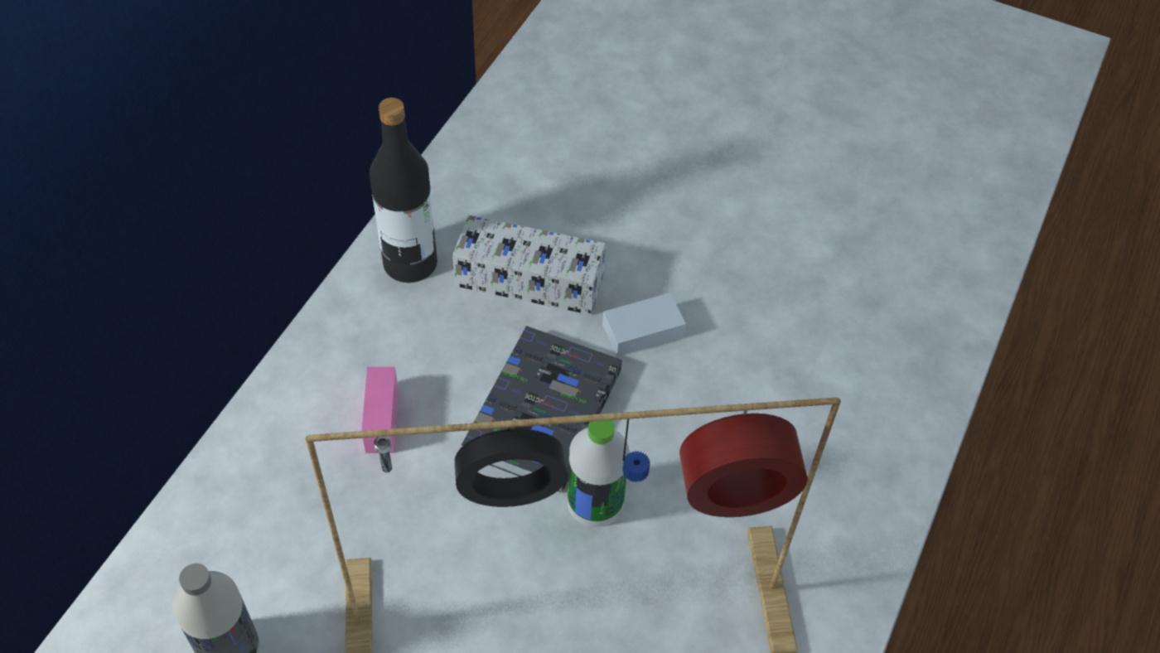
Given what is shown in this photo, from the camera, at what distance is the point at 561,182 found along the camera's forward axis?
1926mm

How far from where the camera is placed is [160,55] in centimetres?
186.2

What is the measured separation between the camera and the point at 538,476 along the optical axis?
125.8 centimetres

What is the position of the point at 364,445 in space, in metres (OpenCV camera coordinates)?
(-0.270, 0.149, 1.633)

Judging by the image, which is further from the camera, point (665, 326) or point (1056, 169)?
point (1056, 169)

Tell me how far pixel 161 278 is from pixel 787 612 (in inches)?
45.06

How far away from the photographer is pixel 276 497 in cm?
160.9

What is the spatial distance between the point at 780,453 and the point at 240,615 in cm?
61.1

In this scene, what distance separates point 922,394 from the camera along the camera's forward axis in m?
1.73

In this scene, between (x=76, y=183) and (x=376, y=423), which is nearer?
(x=376, y=423)

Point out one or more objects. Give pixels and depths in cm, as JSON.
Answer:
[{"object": "gear", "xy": [635, 466], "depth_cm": 125.9}, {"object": "bottle", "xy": [213, 612], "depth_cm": 135.6}]

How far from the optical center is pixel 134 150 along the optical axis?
189.2cm

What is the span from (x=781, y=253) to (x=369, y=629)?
783mm

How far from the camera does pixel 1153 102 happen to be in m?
3.18

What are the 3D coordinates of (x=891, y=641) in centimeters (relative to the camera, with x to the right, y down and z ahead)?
(56.0, 56.7, 234.9)

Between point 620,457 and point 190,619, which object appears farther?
point 620,457

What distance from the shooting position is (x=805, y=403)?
1209 mm

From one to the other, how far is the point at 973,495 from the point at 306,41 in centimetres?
150.2
